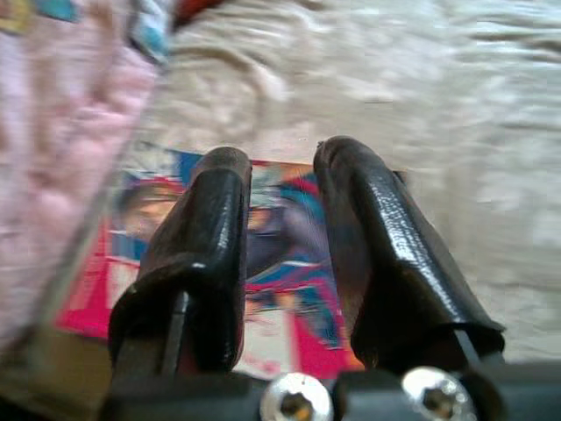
What's the 3D distance the point at (310,44) to the point at (254,284) in meters? Digits only. 0.278
How far is the point at (20,272) from me, looking through this camera in meters? Digits only. 0.241
Taking the point at (17,368) as the reference, how far behind it is the point at (212,93) in depth in meters? Digits only. 0.095
What's the distance from my viewpoint to the point at (254,284) in meters? Digits only. 0.235
Estimate the true distance between the point at (20,272) and the point at (514,18). Report lengths in meters. Digits only. 0.530
How much distance lies between the point at (370,25) and the point at (212,93), point to point in meters? Digits only. 0.200
What distance is the point at (514,18) from the camera at in meters? Digits only. 0.382
